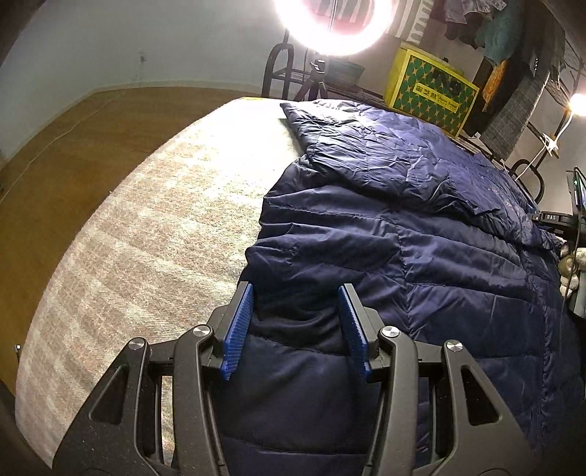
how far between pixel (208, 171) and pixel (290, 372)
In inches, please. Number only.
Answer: 8.1
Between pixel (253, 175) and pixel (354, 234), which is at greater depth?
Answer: pixel (253, 175)
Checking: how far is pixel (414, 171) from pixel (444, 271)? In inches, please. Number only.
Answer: 4.5
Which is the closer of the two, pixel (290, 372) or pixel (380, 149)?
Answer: pixel (290, 372)
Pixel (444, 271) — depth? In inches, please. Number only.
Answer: 5.3
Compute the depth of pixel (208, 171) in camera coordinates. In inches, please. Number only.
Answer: 8.8
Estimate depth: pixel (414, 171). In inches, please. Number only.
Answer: 7.9
